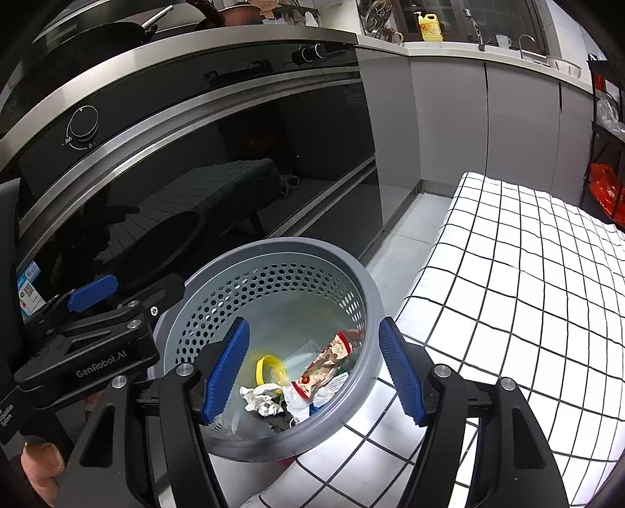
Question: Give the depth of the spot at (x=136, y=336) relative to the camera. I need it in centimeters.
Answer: That's 8.0cm.

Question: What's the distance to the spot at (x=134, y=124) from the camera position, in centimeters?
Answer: The camera is 20.9cm from the spot at (x=134, y=124).

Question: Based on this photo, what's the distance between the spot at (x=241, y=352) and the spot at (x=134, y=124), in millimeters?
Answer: Roughly 326mm in a straight line.

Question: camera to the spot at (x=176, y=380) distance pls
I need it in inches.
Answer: Roughly 2.6in.

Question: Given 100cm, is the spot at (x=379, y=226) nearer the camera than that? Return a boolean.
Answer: true

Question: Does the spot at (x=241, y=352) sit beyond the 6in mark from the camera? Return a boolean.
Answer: false

